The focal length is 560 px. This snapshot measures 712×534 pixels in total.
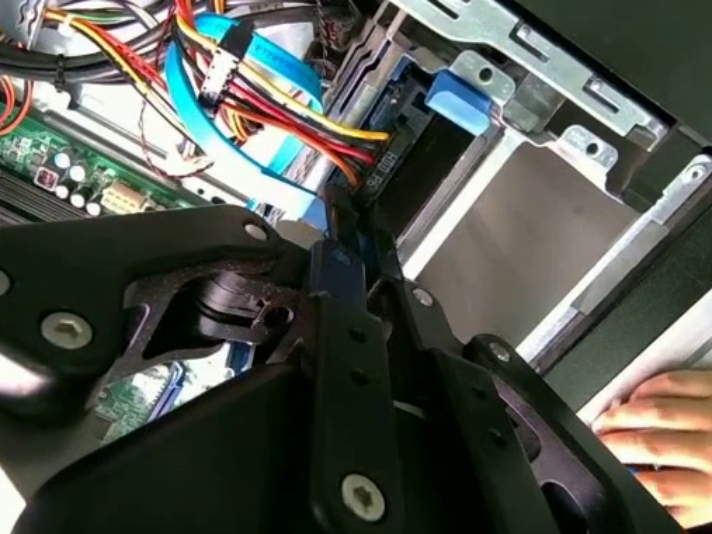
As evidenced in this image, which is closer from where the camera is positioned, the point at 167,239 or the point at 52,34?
the point at 167,239

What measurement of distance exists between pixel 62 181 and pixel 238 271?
0.756 feet

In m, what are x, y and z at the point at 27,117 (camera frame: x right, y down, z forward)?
(-0.172, -0.078, 0.277)

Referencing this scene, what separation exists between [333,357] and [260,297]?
0.031m

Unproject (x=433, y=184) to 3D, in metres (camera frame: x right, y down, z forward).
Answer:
(0.022, -0.023, 0.159)

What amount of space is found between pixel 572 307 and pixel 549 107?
57 mm

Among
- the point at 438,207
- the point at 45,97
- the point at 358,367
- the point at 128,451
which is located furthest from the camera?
the point at 45,97

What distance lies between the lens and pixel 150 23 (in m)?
0.245

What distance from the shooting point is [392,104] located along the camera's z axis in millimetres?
152

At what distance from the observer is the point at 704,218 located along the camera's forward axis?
5.76 inches

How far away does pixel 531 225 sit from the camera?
0.785ft

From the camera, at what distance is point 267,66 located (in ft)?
0.588

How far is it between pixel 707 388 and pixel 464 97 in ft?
1.114

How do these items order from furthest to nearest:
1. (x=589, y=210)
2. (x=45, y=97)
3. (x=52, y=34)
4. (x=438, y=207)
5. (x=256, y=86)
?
1. (x=45, y=97)
2. (x=52, y=34)
3. (x=589, y=210)
4. (x=438, y=207)
5. (x=256, y=86)

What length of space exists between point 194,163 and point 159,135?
26 millimetres

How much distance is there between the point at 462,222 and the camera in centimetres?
31.0

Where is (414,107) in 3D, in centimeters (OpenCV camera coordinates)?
(1.6, -4.2, 14.9)

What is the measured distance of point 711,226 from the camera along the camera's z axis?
14.7cm

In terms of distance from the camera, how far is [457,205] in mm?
162

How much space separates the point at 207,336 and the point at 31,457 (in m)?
0.050

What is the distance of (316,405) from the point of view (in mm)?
75

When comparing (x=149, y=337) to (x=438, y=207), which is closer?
(x=149, y=337)

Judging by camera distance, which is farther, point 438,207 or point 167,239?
point 438,207
